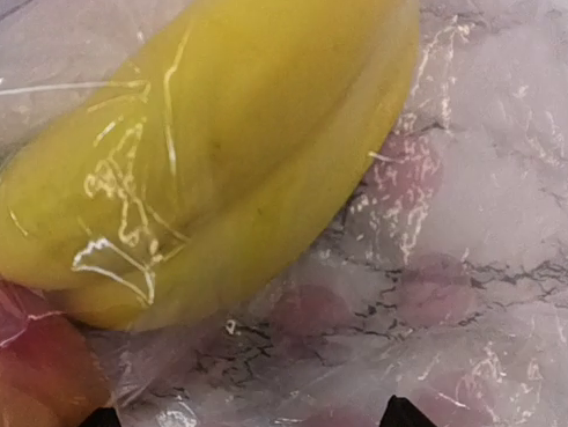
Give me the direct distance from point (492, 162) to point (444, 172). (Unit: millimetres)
19 mm or so.

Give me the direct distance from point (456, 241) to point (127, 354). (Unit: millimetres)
115 mm or so.

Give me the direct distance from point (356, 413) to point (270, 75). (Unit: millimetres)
105 mm or so.

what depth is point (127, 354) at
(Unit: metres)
Roughly 0.122 m from the viewpoint.

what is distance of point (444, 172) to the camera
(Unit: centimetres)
12.3 cm from the camera.

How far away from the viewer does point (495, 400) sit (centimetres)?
That's 11.4 cm.

